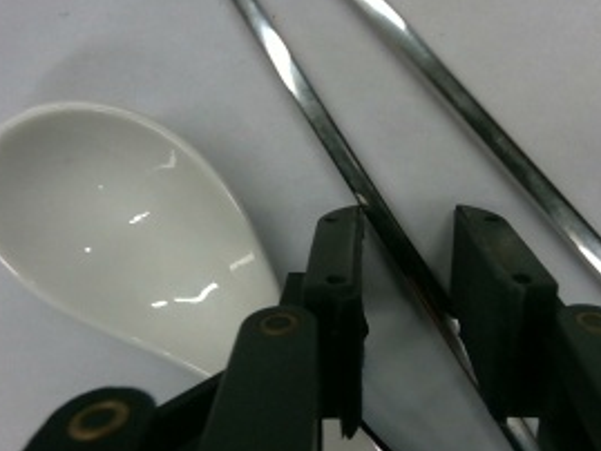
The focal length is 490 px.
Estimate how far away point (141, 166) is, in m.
0.093
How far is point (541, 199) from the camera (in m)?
0.108
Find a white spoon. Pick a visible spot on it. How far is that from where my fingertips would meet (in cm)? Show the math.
Where the fingertips would meet: pixel (412, 240), depth ≈ 11.2 cm
White spoon: pixel (106, 231), depth ≈ 9.4 cm
Ahead = object depth − fingertip depth = 9.4 − 11.2 = -1.8 cm
Right of the fingertips ≈ -6.1 cm
Down from the fingertips ≈ -0.3 cm
Distance = √(ahead² + right² + down²) = √((-1.8)² + (-6.1)² + (-0.3)²) = 6.4 cm
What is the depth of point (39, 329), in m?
0.111
